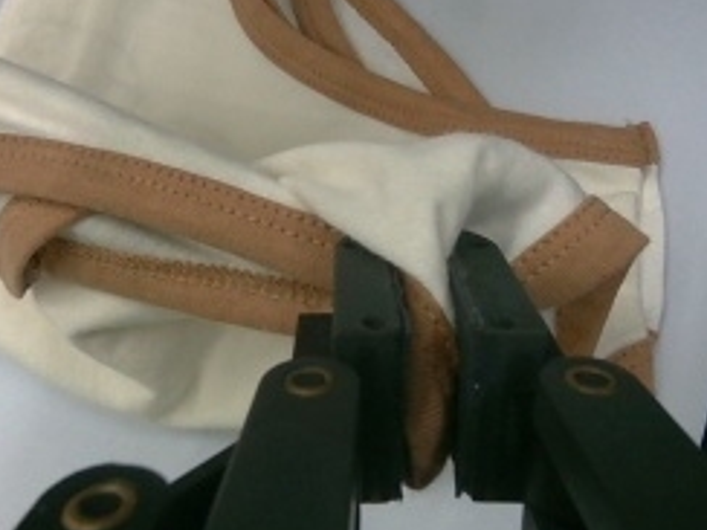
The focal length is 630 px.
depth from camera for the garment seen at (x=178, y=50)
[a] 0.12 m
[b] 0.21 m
b
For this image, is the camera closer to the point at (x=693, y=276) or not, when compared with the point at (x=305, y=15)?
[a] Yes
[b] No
a
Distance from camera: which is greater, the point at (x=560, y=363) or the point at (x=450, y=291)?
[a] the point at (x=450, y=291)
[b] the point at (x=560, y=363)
a
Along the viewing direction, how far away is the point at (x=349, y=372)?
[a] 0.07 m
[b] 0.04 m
a
